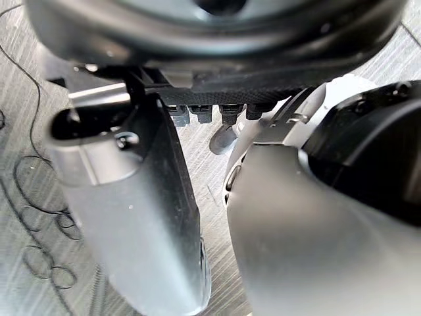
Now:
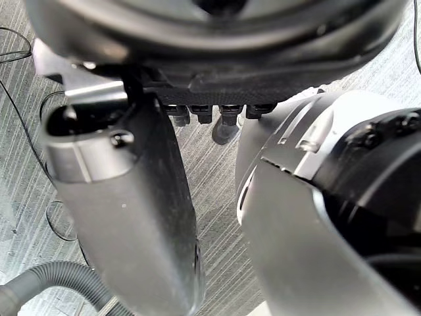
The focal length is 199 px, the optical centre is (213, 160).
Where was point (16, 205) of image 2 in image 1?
out of view
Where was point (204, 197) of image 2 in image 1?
hidden
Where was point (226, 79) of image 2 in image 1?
on the gripper
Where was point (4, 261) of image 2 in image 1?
out of view
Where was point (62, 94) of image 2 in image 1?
[35, 157]
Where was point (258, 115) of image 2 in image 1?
on the gripper
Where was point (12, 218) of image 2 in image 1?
out of view
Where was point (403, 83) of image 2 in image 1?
hidden
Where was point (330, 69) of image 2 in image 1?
on the gripper
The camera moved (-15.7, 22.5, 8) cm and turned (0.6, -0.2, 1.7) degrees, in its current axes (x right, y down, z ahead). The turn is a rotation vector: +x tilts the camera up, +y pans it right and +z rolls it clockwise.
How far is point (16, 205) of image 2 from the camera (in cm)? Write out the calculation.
Match in image 1: out of view, so can't triangulate
Estimated depth ≈ 78.5 cm
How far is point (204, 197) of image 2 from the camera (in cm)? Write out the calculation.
Match in image 1: hidden, so can't triangulate
Estimated depth ≈ 68.1 cm
